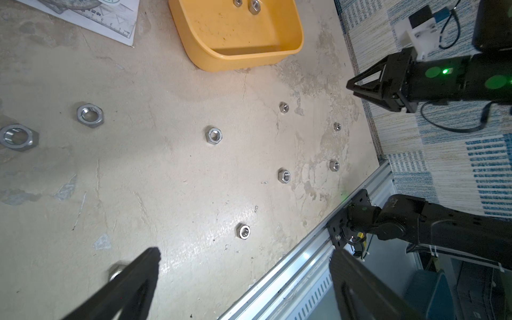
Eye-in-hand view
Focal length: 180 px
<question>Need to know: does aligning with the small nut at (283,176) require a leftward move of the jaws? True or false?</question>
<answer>false</answer>
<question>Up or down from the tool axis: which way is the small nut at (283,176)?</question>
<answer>down</answer>
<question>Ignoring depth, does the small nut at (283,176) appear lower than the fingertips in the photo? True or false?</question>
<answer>false</answer>
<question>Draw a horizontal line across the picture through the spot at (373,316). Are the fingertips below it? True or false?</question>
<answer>false</answer>
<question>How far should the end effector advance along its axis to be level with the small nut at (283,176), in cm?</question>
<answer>24.1</answer>
